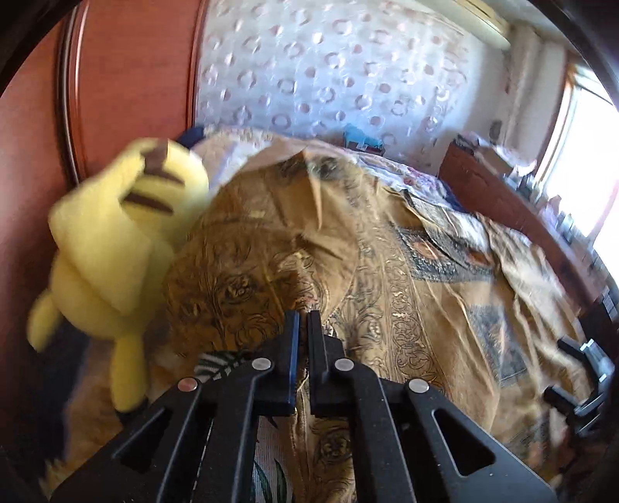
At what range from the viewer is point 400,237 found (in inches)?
10.01

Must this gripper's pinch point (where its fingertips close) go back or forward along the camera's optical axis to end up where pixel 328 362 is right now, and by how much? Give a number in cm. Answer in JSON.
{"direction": "back", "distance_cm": 5.4}

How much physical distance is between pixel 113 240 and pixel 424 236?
0.382 meters

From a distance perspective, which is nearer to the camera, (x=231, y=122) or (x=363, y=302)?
(x=363, y=302)

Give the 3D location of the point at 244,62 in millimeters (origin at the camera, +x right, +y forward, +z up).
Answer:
(-436, 1291, 1487)

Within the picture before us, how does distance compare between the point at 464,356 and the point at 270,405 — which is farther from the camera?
the point at 464,356

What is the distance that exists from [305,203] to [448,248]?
0.199 m

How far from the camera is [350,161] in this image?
0.927 feet

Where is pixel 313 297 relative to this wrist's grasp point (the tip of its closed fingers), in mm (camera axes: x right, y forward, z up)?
(7, 15, 12)

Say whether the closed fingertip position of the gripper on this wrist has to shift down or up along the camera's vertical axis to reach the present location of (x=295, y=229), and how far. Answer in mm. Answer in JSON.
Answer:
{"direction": "up", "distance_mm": 59}

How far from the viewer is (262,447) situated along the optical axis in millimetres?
102

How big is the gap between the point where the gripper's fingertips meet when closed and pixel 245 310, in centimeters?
3.8

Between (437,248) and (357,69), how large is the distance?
1828 millimetres

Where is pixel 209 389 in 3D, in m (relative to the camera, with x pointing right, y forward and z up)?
(-0.030, 0.065, -0.042)

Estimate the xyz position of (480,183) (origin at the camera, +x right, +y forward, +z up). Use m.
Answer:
(1.385, 1.419, 0.603)

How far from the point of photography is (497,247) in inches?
12.35

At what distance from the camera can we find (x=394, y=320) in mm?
171

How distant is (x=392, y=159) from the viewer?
6.135 ft

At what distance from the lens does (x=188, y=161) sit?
37.6cm

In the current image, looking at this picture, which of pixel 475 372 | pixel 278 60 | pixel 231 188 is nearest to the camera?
pixel 475 372

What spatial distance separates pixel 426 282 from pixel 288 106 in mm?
1842

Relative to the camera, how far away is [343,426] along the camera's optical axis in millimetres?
104

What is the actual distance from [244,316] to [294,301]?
32 mm

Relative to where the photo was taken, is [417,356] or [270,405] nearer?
[270,405]

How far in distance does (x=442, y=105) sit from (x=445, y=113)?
3.15 inches

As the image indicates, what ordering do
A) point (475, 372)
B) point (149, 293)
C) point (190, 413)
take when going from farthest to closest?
point (149, 293) → point (475, 372) → point (190, 413)

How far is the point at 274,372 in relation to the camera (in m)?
0.073
